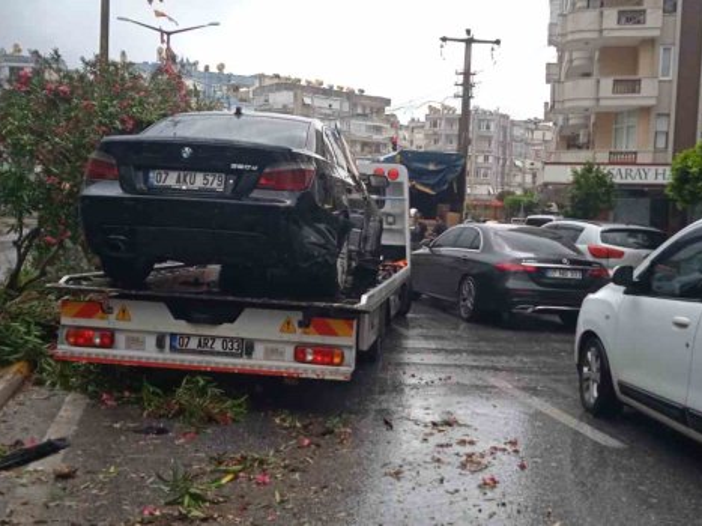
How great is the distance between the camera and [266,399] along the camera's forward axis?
7.38m

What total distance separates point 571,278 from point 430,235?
10.3m

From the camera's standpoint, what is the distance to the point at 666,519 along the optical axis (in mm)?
4861

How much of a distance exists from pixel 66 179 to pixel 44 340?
5.54 feet

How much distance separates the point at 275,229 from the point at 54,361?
100 inches

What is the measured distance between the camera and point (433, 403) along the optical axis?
297 inches

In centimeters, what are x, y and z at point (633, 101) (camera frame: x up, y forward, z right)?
(697, 3971, 1218)

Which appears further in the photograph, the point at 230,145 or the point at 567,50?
the point at 567,50

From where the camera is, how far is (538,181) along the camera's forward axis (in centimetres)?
5039

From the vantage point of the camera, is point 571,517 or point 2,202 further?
point 2,202

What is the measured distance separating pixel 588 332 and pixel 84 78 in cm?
571

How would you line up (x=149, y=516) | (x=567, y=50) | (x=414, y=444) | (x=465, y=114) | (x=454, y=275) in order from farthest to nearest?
(x=567, y=50) > (x=465, y=114) > (x=454, y=275) > (x=414, y=444) > (x=149, y=516)

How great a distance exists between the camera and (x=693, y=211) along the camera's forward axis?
36168 millimetres

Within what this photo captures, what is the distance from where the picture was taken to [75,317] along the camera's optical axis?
22.4 feet

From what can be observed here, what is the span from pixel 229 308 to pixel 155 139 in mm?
1336

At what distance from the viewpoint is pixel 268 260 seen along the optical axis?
21.0ft

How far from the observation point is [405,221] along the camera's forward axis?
1288cm

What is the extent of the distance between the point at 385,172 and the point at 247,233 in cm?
706

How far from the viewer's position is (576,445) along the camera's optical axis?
20.6 feet

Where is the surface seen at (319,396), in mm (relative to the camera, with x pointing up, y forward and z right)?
(-1102, 7582, -262)

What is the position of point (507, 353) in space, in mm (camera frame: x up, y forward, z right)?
(-1021, 10316, 1754)

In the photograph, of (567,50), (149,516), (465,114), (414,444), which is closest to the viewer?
(149,516)
